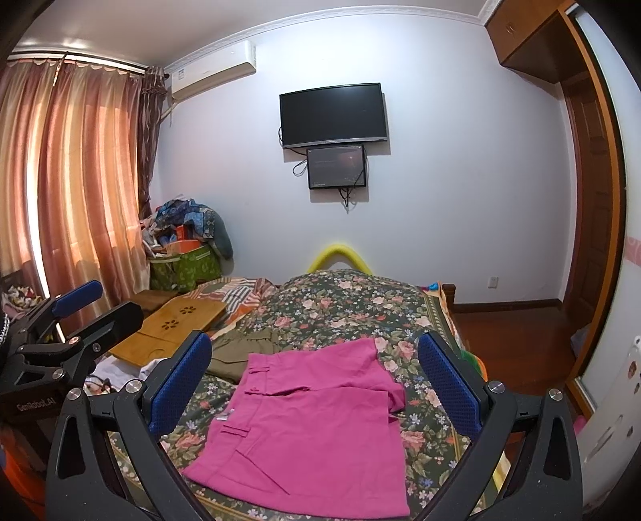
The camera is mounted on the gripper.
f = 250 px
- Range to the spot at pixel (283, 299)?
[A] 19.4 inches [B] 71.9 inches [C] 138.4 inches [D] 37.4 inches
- [D]
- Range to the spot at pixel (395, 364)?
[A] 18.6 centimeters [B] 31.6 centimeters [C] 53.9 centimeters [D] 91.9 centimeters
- [C]
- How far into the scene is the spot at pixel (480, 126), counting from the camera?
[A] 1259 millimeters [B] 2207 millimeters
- [A]
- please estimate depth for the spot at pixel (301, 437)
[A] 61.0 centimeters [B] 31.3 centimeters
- [B]
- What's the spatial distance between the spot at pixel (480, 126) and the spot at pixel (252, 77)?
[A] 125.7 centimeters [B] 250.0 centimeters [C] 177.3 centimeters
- [C]
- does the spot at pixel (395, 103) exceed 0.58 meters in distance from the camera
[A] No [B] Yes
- [B]
